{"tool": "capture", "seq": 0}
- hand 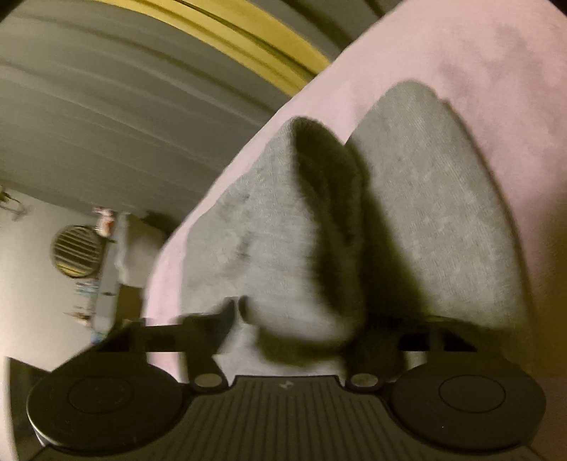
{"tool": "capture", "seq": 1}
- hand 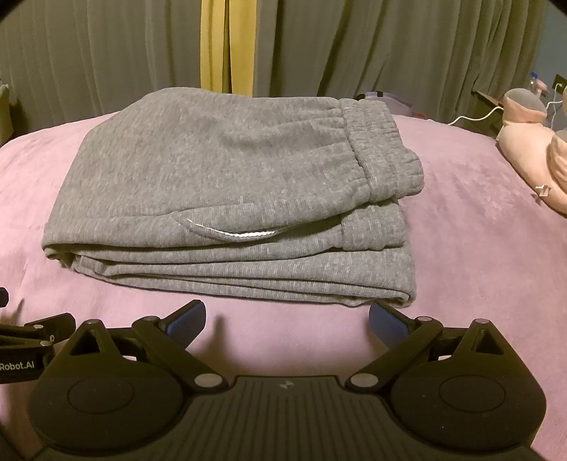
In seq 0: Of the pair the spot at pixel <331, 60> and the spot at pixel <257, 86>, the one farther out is the spot at pixel <257, 86>.
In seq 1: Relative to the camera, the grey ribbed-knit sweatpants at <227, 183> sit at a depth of 19.7 cm.
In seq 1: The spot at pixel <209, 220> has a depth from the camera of 15.3 cm.
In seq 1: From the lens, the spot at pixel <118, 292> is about 17.8 cm away.
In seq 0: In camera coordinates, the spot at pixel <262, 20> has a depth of 71.5 cm.
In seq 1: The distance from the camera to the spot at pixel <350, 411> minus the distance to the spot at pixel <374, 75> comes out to -94.3 cm.
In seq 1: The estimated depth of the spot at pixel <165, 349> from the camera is 6.8 cm.
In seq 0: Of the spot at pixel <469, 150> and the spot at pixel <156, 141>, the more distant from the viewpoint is the spot at pixel <156, 141>.
